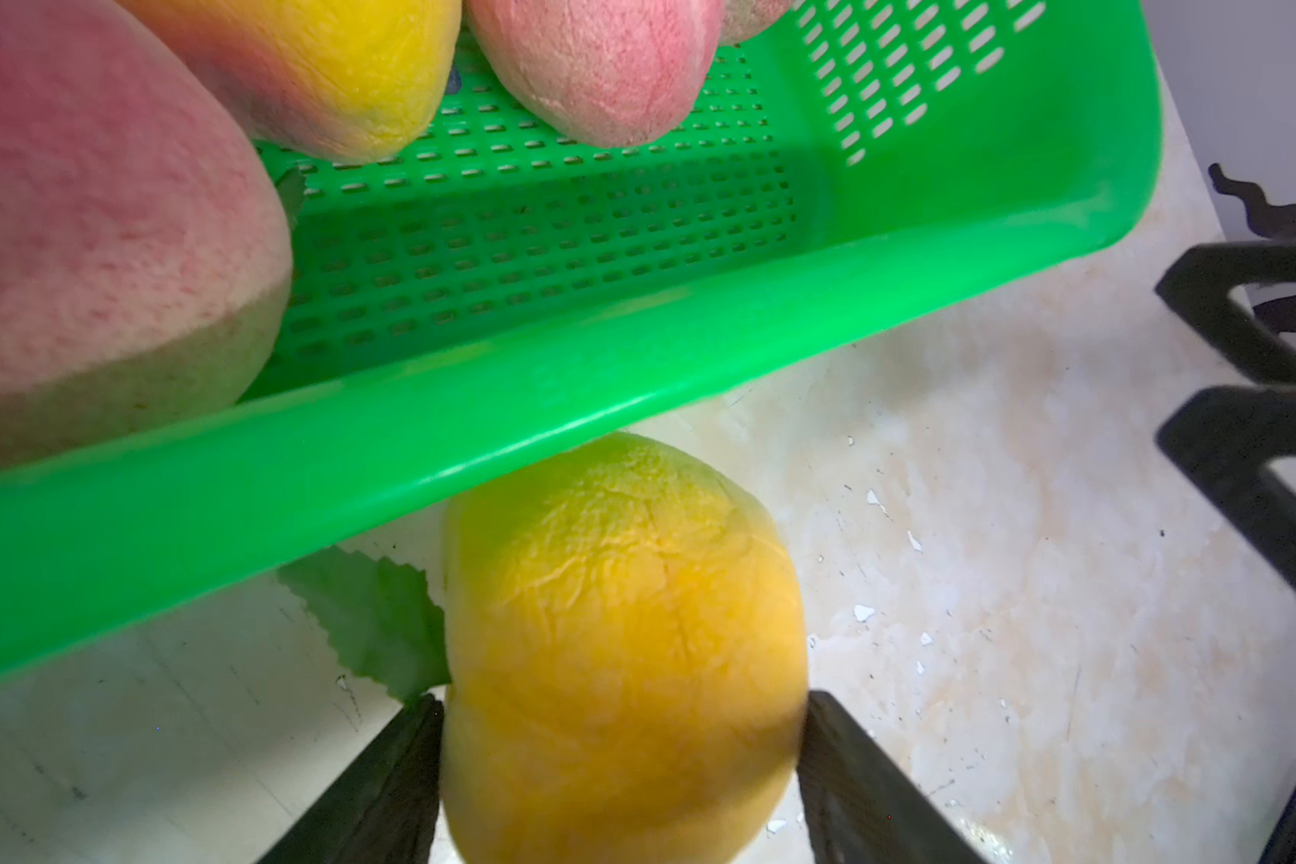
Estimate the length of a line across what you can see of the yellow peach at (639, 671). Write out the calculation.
Actual size ≈ 5.6 cm
Endpoints: (448, 669), (807, 673)
Size in pixels = sqrt((807 - 448)^2 + (673 - 669)^2) = 359 px
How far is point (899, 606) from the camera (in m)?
0.207
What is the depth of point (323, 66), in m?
0.101
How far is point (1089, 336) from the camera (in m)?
0.292
